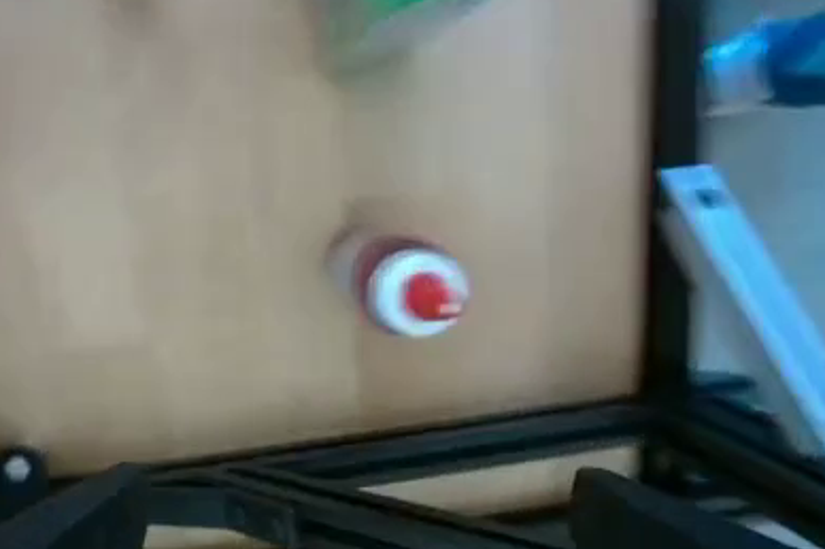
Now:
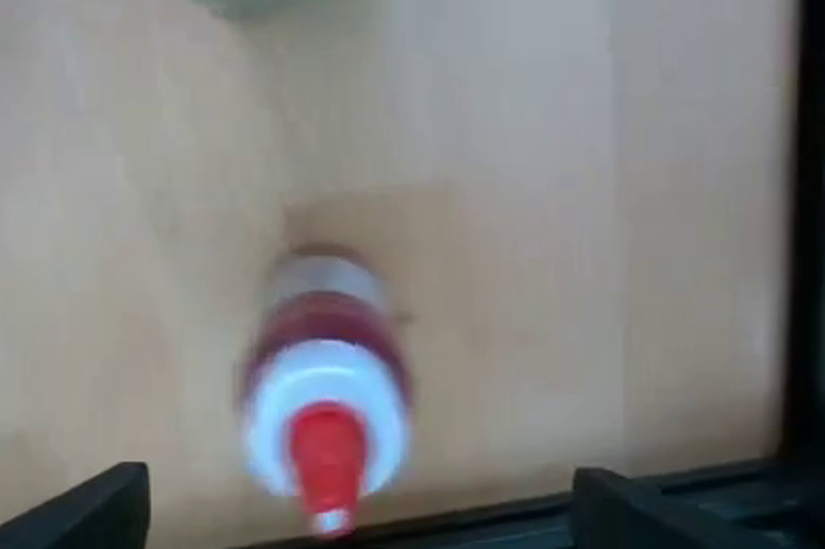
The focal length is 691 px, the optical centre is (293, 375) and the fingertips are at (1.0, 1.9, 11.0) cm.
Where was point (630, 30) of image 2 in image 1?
[558, 115]
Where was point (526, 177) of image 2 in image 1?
[495, 195]
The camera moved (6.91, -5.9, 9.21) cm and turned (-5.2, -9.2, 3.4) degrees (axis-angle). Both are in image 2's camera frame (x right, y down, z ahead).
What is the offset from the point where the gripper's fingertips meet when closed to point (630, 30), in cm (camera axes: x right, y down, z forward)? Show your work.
Match in image 1: (558, 115)
Lens distortion: small
Corrected for the turn = (558, 115) rotated by (5.2, 9.2, -3.4) degrees = (689, -5)
Parallax in x = 689 - 630 = 59 px
Pixels from centre = 689 - 293 = 396 px
Depth = (focal length * move right - pixels from centre * move ahead) / parallax = (691 * 6.91 - 396 * 9.21) / 59 = (4774.81 - 3647.16) / 59 = 1127.65 / 59 = 19.1 cm
Right of the camera ~ 9.4 cm
Down from the camera ~ -9.7 cm
From the fingertips = (right, down, depth) - fingertips = (9.4, -9.7, 19.1) - (1.0, 1.9, 11.0) = (8.4, -11.6, 8.1) cm
Between the fingers? no
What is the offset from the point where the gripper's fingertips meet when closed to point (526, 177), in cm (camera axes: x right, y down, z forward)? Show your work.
Match in image 1: (495, 195)
Lens distortion: small
Corrected for the turn = (495, 195) rotated by (5.2, 9.2, -3.4) degrees = (617, 96)
Parallax in x = 617 - 526 = 91 px
Pixels from centre = 617 - 293 = 324 px
Depth = (focal length * move right - pixels from centre * move ahead) / parallax = (691 * 6.91 - 324 * 9.21) / 91 = (4774.81 - 2984.04) / 91 = 1790.77 / 91 = 19.7 cm
Right of the camera = (x - centre x) * depth / focal length = (526 - 293) * 19.7 / 691 = 6.6 cm
Down from the camera = (y - centre y) * depth / focal length = (177 - 375) * 19.7 / 691 = -5.6 cm
From the fingertips = (right, down, depth) - fingertips = (6.6, -5.6, 19.7) - (1.0, 1.9, 11.0) = (5.6, -7.5, 8.7) cm
Between the fingers? no
